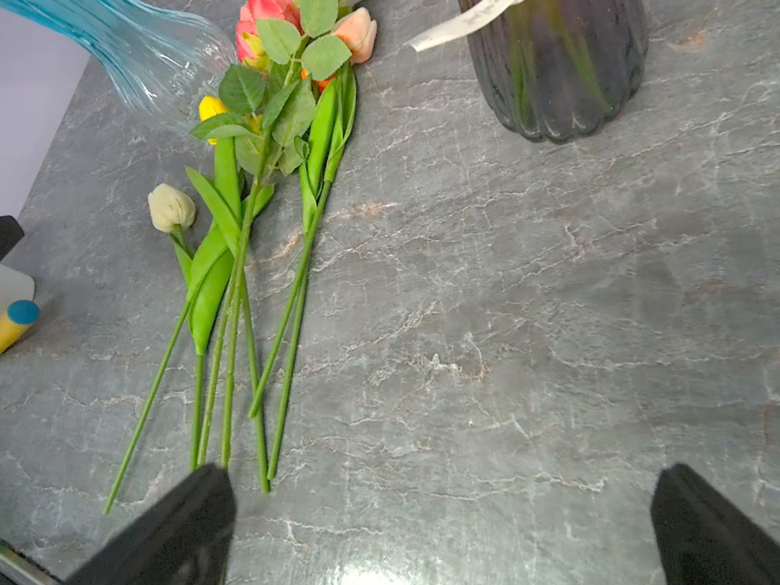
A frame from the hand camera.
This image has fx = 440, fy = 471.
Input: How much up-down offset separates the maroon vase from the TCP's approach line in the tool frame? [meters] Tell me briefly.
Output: Go 0.066 m up.
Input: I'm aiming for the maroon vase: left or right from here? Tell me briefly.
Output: I'd say right.
